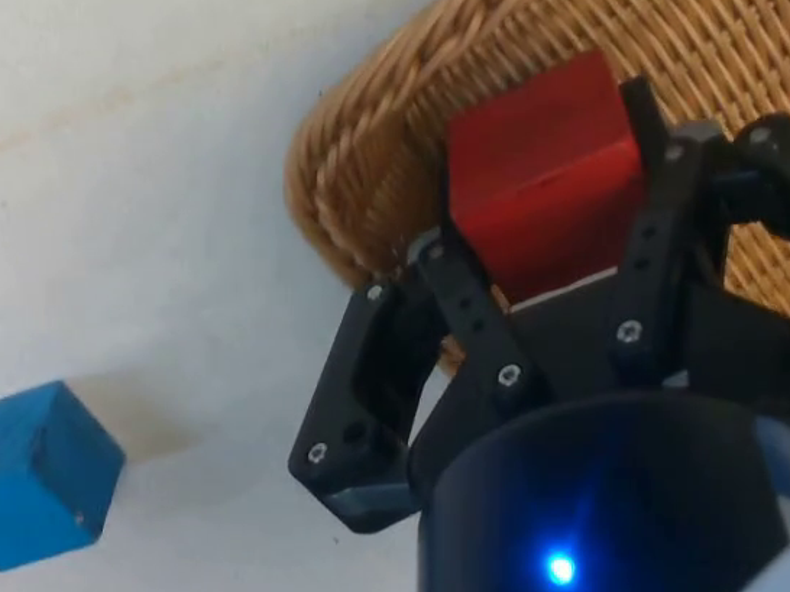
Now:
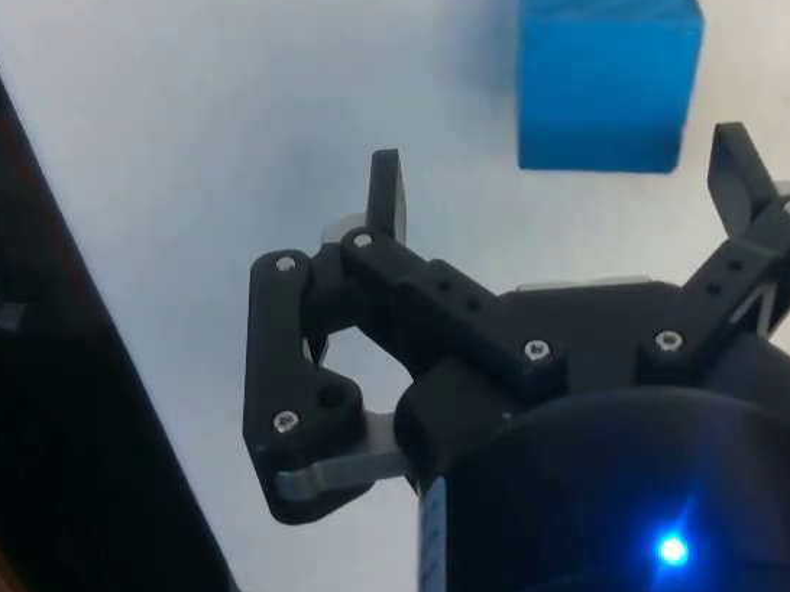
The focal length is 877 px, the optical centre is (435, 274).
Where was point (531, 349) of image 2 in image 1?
moved
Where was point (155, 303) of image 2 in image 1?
out of view
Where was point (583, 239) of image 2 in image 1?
[164, 550]
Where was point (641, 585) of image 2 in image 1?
on the gripper
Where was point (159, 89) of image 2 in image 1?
out of view
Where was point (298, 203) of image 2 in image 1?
out of view
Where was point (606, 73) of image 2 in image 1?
out of view
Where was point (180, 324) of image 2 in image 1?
out of view
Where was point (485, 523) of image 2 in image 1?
on the gripper
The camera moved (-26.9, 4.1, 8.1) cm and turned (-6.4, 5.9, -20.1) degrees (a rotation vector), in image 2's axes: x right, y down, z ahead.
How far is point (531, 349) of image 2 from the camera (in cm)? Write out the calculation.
In image 1: it moved, so can't triangulate
Depth by eye ≈ 13.7 cm
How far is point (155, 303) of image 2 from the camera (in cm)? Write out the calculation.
In image 1: out of view, so can't triangulate
Depth by eye ≈ 39.7 cm
